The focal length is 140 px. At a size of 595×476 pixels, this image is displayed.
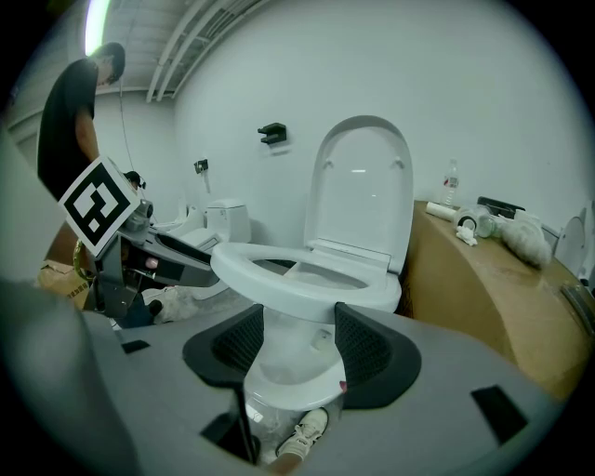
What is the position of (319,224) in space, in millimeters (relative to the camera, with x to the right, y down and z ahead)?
(93, -54, 592)

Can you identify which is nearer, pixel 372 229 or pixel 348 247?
pixel 372 229

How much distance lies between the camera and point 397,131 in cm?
32.8

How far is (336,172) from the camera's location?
0.505 m

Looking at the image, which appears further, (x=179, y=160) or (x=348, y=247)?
(x=179, y=160)

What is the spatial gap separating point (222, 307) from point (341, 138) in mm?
1170

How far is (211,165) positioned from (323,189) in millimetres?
1437

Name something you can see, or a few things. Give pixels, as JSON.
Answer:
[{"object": "shoe", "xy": [302, 432]}]

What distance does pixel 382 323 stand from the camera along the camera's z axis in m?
0.067

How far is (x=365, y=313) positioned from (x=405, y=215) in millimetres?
425

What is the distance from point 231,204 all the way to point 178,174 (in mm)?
2033

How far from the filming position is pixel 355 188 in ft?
1.561

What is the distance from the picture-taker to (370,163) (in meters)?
0.425

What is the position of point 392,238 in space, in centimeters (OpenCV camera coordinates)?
(32.5, 0.4, 42.6)

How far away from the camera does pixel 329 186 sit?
20.93 inches

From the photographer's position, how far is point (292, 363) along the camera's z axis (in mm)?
422

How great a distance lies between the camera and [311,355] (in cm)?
44.4

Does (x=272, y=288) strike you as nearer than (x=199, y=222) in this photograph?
Yes
